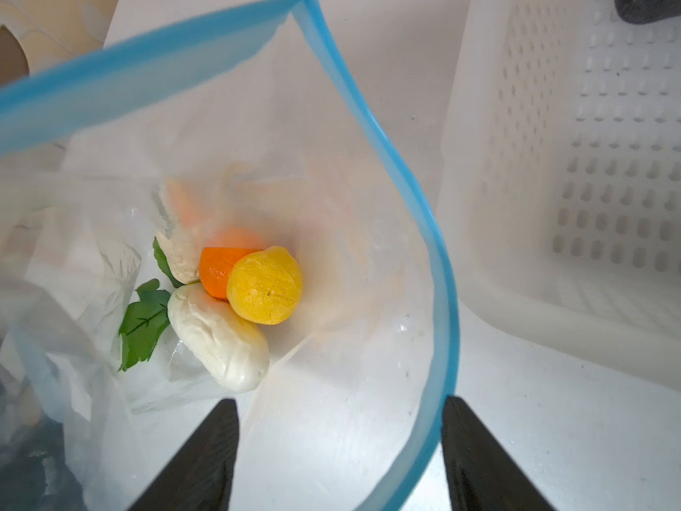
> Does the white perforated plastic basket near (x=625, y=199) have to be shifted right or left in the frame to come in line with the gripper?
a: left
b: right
a: left
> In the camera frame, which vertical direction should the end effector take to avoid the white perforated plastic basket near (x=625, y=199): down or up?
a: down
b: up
a: down
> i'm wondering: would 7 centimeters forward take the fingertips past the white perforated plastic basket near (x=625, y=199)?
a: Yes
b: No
b: No
